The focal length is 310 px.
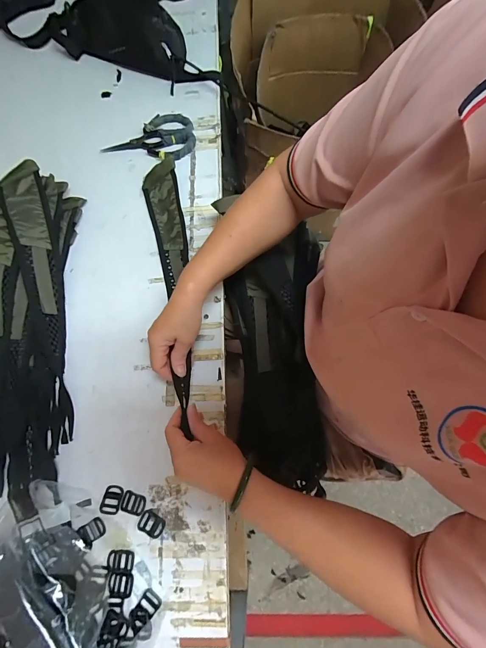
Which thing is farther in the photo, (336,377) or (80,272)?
(80,272)

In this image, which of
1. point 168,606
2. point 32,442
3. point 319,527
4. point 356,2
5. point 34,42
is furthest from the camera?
point 356,2

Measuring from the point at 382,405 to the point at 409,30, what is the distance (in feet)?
4.384

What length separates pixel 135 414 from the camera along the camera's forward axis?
477 millimetres

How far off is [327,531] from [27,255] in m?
0.580

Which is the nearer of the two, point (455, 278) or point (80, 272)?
point (455, 278)

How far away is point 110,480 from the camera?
0.448 metres

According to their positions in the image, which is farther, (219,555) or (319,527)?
(219,555)

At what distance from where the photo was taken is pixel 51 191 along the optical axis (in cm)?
55.0

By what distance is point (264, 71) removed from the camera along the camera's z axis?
3.799 feet

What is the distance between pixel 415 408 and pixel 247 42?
4.684 feet

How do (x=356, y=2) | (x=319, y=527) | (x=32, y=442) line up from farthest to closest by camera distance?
(x=356, y=2)
(x=32, y=442)
(x=319, y=527)

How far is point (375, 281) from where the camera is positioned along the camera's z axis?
0.874ft

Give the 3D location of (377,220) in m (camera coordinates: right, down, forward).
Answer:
(0.113, -0.087, 0.258)

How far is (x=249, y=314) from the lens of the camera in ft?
1.756

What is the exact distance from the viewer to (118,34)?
63.0 centimetres

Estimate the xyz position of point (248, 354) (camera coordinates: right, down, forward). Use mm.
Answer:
(10, 55, 545)

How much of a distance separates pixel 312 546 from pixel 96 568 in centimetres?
31.1

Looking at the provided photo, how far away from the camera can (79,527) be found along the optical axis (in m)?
0.424

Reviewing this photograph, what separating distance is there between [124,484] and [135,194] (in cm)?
50.2

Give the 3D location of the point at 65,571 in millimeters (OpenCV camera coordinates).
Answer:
(-233, 324, 403)

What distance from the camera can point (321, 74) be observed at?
123.5 cm

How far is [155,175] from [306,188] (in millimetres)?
338
